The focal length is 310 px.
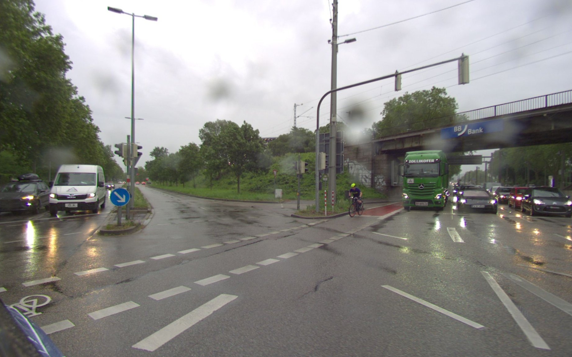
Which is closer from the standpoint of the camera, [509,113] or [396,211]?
[396,211]

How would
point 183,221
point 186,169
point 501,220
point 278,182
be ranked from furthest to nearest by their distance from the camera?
point 186,169, point 278,182, point 501,220, point 183,221

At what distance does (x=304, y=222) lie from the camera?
43.0 ft

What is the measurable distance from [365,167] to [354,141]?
4.39 m

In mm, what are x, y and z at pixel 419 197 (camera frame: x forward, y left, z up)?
(19568, -8370, -1126)

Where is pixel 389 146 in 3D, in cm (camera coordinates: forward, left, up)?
(3419, -1142, 345)

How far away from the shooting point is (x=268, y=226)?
11.7 meters

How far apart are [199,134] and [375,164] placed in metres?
44.0

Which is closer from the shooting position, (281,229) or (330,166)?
(281,229)

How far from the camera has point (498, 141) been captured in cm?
2757

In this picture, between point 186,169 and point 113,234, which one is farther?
point 186,169

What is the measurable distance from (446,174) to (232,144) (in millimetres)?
22700

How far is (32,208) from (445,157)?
24.6 metres

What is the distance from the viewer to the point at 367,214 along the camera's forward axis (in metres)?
16.4

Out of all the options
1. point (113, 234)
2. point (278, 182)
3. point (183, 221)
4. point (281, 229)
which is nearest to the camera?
point (113, 234)

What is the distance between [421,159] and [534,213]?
631cm

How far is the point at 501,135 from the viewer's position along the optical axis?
78.5 ft

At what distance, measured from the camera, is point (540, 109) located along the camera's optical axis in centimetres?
2174

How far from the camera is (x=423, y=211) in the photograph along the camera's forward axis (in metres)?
19.0

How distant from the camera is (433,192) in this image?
1935 centimetres

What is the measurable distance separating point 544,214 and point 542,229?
236 inches

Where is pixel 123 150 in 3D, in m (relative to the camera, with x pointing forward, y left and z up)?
(12.80, 6.85, 1.14)

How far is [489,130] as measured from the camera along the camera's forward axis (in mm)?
23579
